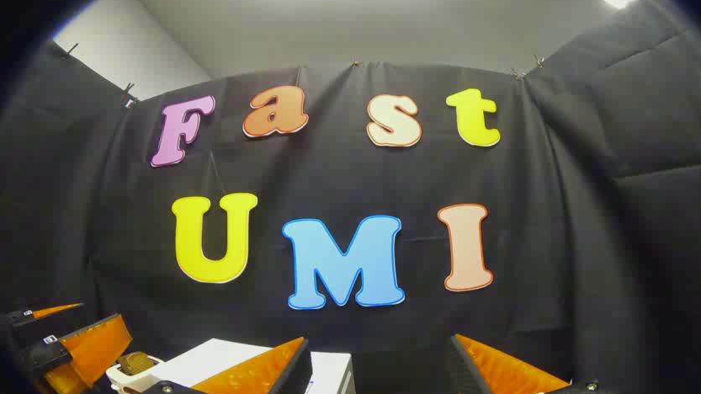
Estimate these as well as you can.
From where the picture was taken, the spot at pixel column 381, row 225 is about 29 inches away.
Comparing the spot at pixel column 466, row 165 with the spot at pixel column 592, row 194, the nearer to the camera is the spot at pixel column 592, row 194.
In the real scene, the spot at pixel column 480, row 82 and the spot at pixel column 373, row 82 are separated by 17 inches, point to point.
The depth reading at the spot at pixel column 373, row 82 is 35 inches.
